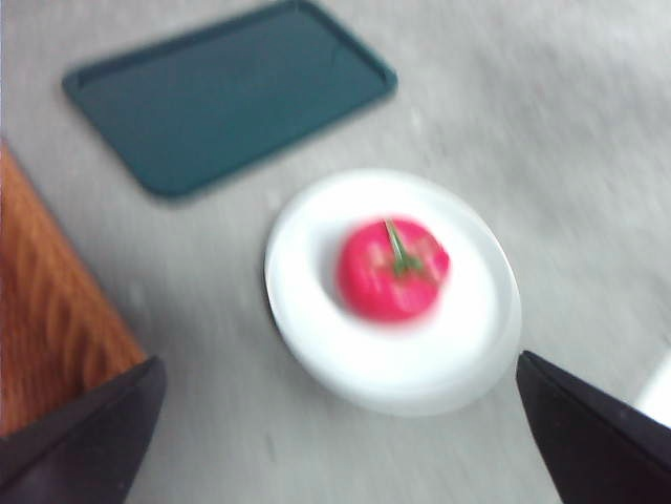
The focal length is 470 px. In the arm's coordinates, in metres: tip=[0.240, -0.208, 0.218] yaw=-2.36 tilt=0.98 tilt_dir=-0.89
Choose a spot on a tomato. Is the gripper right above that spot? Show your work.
Tomato: pixel (395, 269)
Going straight down, the gripper lands at: (299, 492)
Error right in the picture ≈ 0.052 m
Error up in the picture ≈ 0.120 m
Picture right, in the arm's axes = (cos(yaw), sin(yaw)) = (cos(-2.36), sin(-2.36)) = (-0.710, -0.704)
Picture up, in the arm's axes = (-sin(yaw), cos(yaw)) = (0.704, -0.710)
Move = error right * picture right + error up * picture up = 0.052 * (-0.710, -0.704) + 0.120 * (0.704, -0.710) = (0.048, -0.122) m
New position = tip + move = (0.240, -0.208) + (0.048, -0.122) = (0.288, -0.330) m
Distance to move = sqrt(0.048^2 + (-0.122)^2) = 0.131 m
Lined up (within 0.02 m)? 0.131 >= 0.02, so no
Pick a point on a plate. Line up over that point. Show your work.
Plate: pixel (316, 316)
Going straight down, the gripper lands at: (299, 492)
Error right in the picture ≈ 0.005 m
Error up in the picture ≈ 0.109 m
Picture right, in the arm's axes = (cos(yaw), sin(yaw)) = (cos(-2.36), sin(-2.36)) = (-0.710, -0.704)
Picture up, in the arm's axes = (-sin(yaw), cos(yaw)) = (0.704, -0.710)
Move = error right * picture right + error up * picture up = 0.005 * (-0.710, -0.704) + 0.109 * (0.704, -0.710) = (0.073, -0.081) m
New position = tip + move = (0.240, -0.208) + (0.073, -0.081) = (0.313, -0.289) m
Distance to move = sqrt(0.073^2 + (-0.081)^2) = 0.109 m
Lined up before moving (within 0.02 m)? 0.109 >= 0.02, so no
